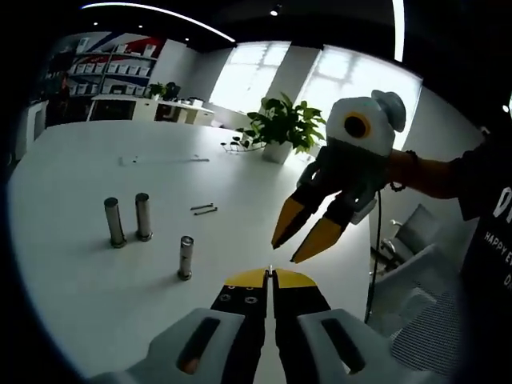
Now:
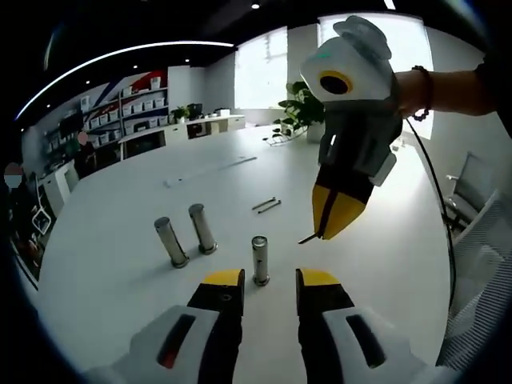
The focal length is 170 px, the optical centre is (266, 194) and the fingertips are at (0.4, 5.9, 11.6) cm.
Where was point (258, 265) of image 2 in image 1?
[183, 261]
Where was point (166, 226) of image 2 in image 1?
[114, 207]
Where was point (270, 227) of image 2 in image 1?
[201, 230]
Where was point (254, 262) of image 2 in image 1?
[180, 258]
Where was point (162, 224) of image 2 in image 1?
[110, 204]
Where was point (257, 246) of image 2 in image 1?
[184, 244]
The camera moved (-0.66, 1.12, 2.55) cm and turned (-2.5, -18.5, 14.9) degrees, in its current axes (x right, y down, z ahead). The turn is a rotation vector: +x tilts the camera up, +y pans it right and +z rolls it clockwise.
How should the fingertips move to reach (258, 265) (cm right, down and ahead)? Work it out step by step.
In image 1: (183, 261)
Lens distortion: too large to triangulate
Depth ≈ 15.0 cm
Right of the camera ≈ -0.7 cm
Down from the camera ≈ 6.6 cm
From the fingertips = (right, down, depth) − fingertips = (-0.7, 6.6, 15.0) − (0.4, 5.9, 11.6) = (-1.1, 0.7, 3.4) cm
Is that point where the fingertips would close? no
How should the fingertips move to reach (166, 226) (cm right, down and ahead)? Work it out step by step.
In image 1: (114, 207)
Lens distortion: too large to triangulate
Depth ≈ 15.4 cm
Right of the camera ≈ -10.5 cm
Down from the camera ≈ 3.4 cm
From the fingertips = (right, down, depth) − fingertips = (-10.5, 3.4, 15.4) − (0.4, 5.9, 11.6) = (-10.9, -2.5, 3.8) cm
Is that point where the fingertips would close? no
